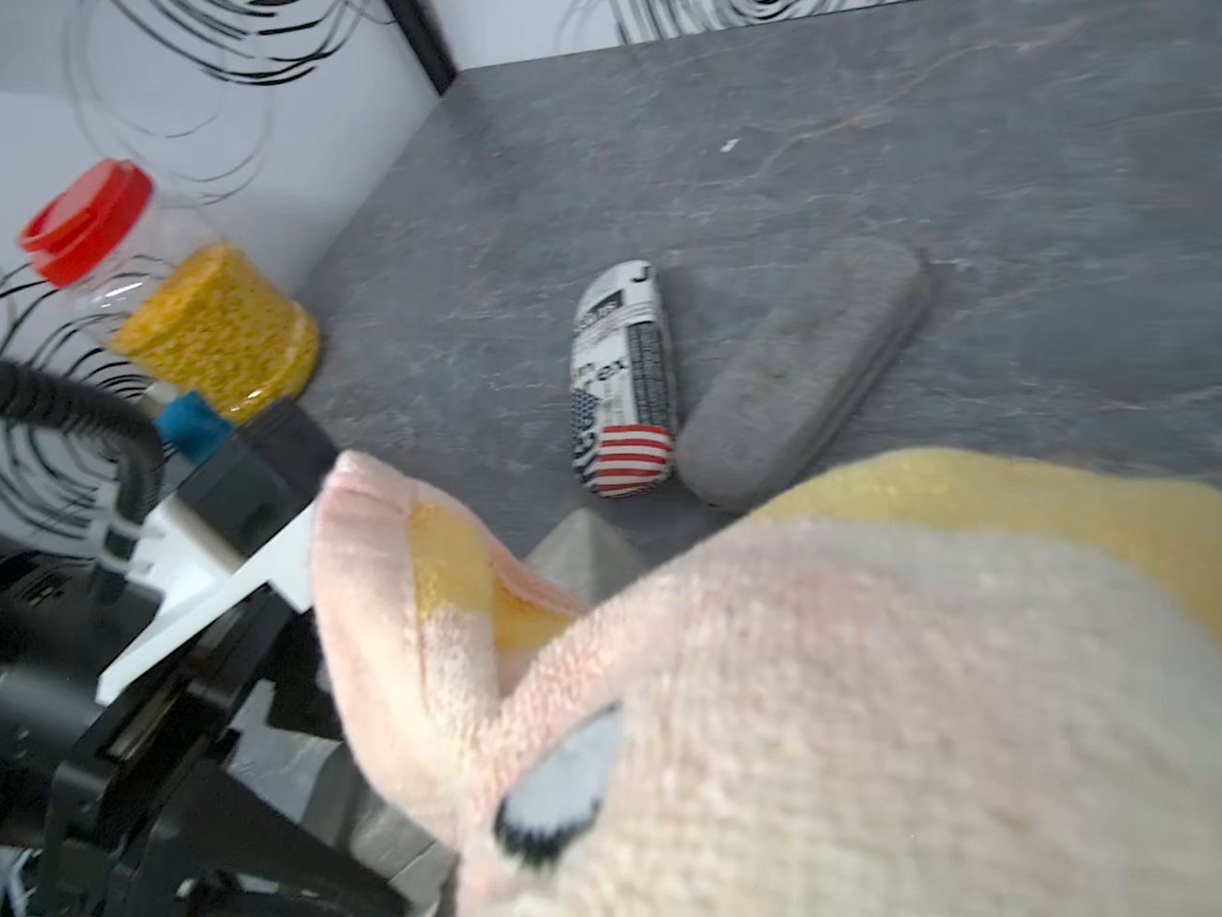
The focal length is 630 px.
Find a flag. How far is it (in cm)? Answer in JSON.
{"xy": [624, 379], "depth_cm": 36.6}
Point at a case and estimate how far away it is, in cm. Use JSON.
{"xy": [806, 375], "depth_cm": 31.3}
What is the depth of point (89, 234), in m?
0.459
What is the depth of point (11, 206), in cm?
57.2
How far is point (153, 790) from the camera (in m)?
0.183
